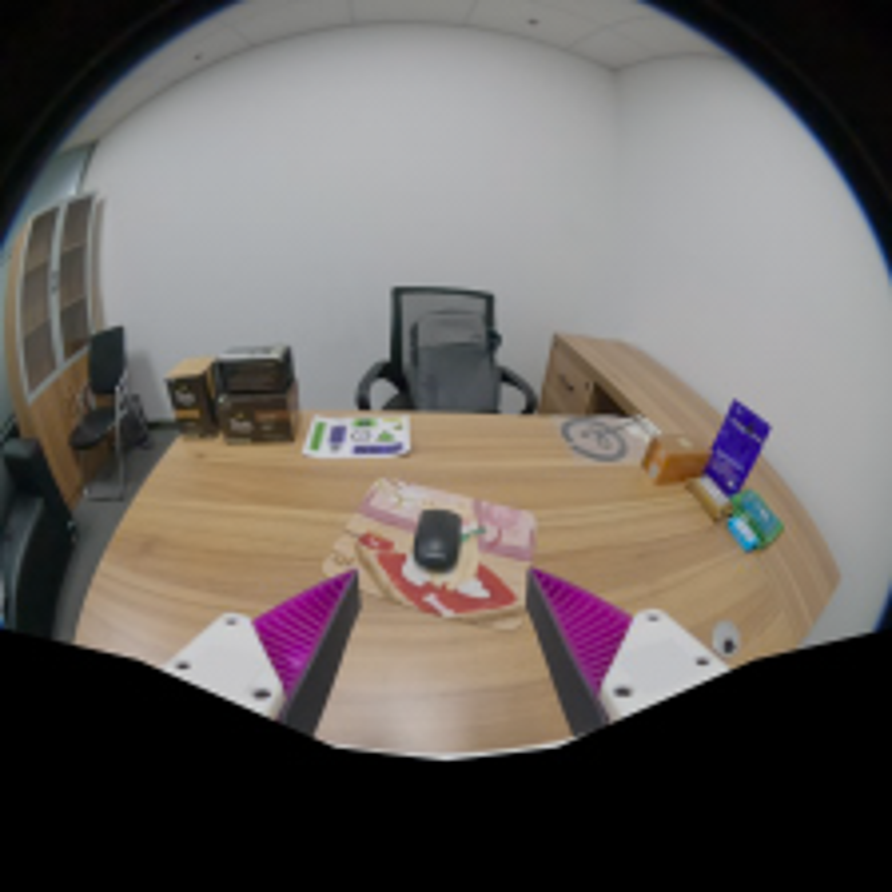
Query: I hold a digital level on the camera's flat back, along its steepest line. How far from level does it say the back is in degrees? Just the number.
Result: 55
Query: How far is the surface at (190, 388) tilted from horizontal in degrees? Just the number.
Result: 90
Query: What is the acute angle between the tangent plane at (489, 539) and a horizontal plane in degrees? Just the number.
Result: 2
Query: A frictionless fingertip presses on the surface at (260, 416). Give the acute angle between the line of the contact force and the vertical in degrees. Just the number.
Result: 87
